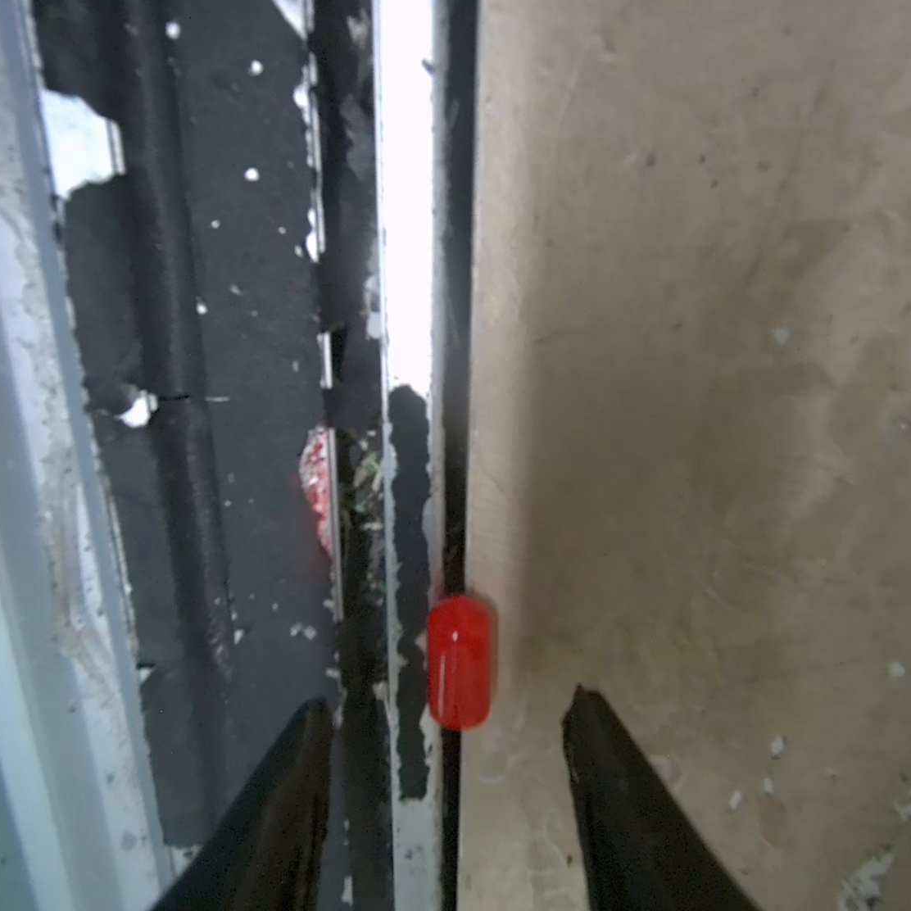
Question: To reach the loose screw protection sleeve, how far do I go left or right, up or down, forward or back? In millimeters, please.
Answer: right by 1; up by 5; forward by 10

